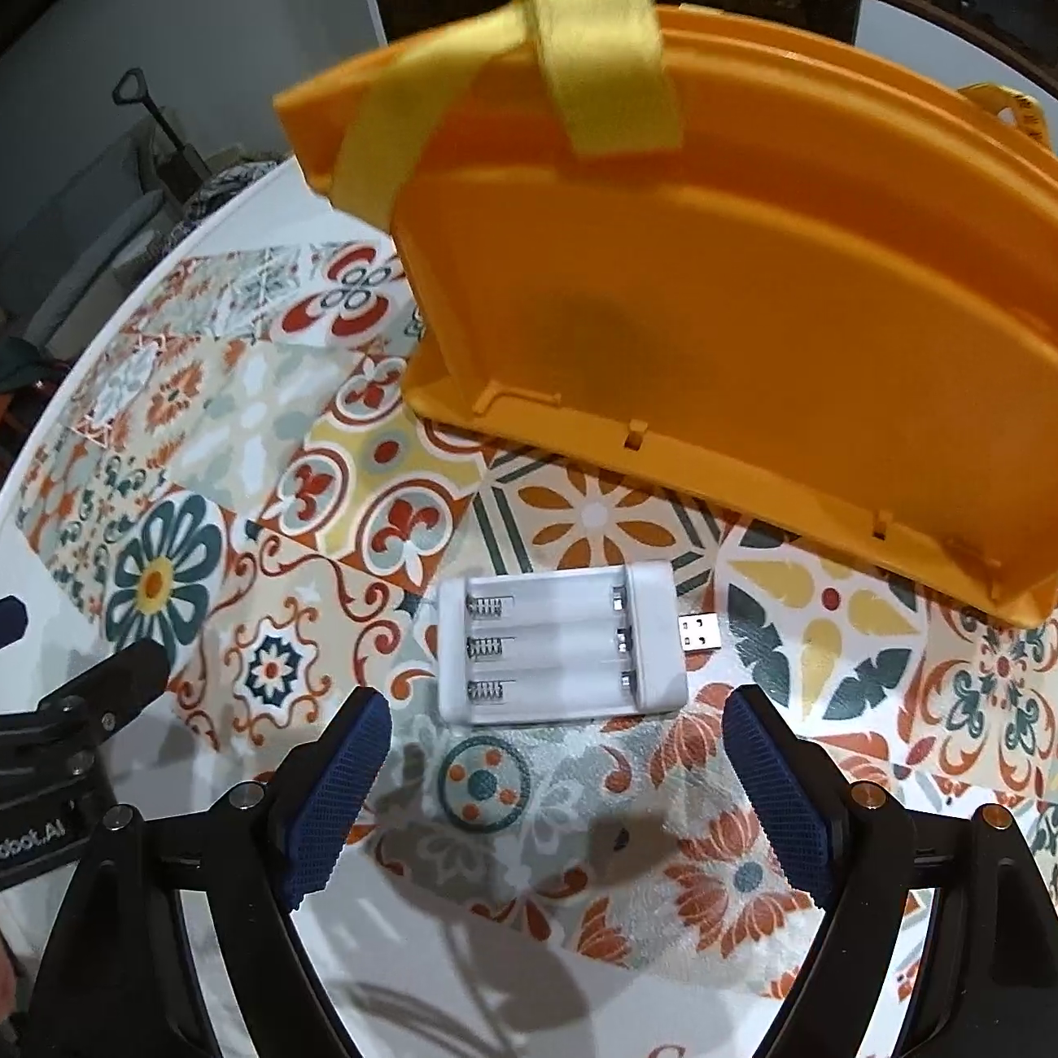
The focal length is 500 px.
Whats the length of the white USB battery charger
A) 0.04 meters
B) 0.08 meters
C) 0.15 meters
D) 0.28 meters
Answer: B
width of the white USB battery charger?
A) 0.11 meters
B) 0.02 meters
C) 0.01 meters
D) 0.05 meters
Answer: D
How do the white USB battery charger and the orange basket compare, which is closer to the camera?
A) the orange basket
B) the white USB battery charger
Answer: A
